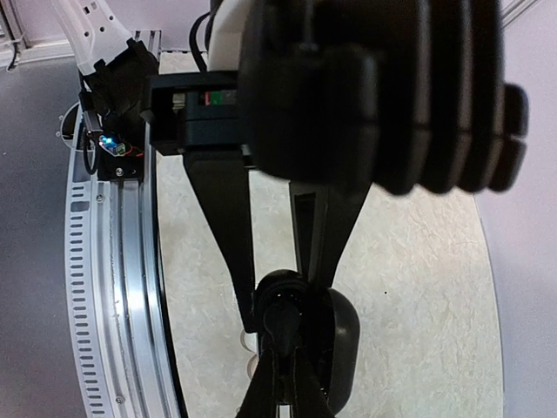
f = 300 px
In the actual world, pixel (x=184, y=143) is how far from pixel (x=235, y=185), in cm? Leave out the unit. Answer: 2.2
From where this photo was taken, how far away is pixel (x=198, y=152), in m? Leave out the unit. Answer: 0.091
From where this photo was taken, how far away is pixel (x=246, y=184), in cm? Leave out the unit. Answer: 9.7
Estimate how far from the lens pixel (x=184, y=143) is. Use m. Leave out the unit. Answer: 0.090
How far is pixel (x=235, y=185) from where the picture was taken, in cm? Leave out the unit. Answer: 9.6
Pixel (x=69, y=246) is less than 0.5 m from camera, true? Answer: yes
